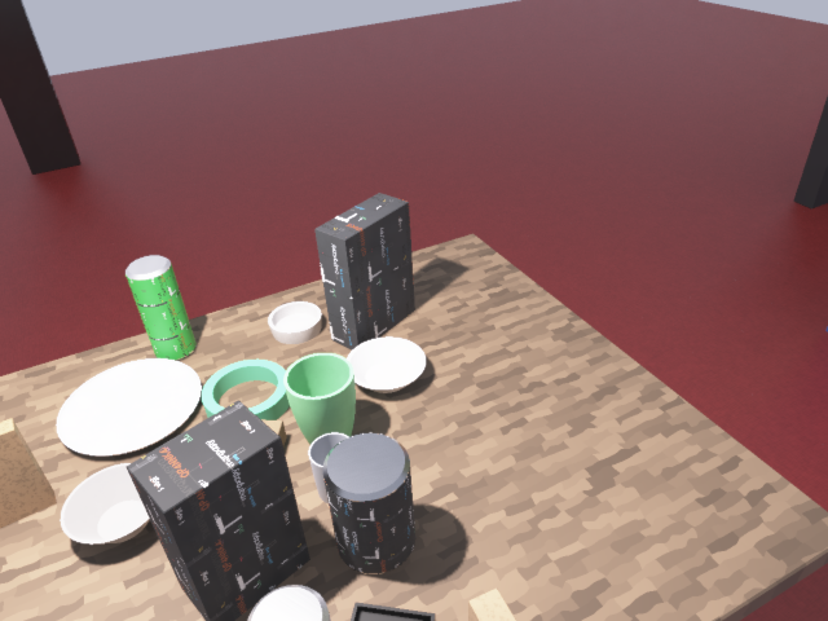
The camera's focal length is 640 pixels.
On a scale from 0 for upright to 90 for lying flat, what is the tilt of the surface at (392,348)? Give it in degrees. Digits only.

40

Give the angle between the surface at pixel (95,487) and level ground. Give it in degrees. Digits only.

55

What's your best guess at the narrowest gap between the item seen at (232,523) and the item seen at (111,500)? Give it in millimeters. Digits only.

62

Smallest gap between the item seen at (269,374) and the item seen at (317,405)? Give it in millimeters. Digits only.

38

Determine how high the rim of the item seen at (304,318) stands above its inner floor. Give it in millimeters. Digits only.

16

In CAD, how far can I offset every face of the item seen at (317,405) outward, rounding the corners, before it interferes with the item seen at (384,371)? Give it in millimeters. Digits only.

33

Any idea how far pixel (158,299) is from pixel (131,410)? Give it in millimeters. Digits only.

136

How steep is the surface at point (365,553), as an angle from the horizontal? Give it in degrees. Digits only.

90

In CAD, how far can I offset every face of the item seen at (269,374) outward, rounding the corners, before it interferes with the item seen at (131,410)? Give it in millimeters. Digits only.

6

